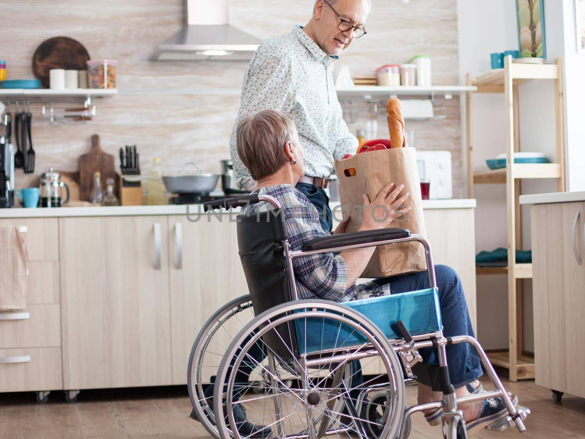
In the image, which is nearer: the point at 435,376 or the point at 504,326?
the point at 435,376

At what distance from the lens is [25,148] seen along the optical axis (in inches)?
150

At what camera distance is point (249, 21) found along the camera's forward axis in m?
4.00

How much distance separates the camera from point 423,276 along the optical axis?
195cm

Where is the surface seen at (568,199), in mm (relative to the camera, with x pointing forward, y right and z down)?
(2820, 1052, -75)

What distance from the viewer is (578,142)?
12.0ft

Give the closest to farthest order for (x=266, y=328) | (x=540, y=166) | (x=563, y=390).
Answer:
(x=266, y=328)
(x=563, y=390)
(x=540, y=166)

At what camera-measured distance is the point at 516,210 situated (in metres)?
4.01

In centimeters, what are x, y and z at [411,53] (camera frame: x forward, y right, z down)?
(417, 67, -94)

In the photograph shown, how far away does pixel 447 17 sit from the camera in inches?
165

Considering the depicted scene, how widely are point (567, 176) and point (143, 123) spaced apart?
7.17 feet

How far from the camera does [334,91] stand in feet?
8.58

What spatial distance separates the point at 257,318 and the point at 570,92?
256 centimetres

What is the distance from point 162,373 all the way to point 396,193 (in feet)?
6.24

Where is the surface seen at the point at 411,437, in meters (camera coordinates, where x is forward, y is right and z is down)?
(2.53, 0.40, 0.74)

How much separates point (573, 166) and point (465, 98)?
779mm

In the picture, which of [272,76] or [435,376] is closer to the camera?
[435,376]

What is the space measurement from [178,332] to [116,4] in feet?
5.84

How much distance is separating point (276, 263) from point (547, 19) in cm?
265

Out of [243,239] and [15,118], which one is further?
[15,118]

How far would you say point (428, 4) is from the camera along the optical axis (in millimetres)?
4175

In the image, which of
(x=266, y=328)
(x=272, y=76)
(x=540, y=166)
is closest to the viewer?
(x=266, y=328)

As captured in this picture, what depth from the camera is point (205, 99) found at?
13.0ft
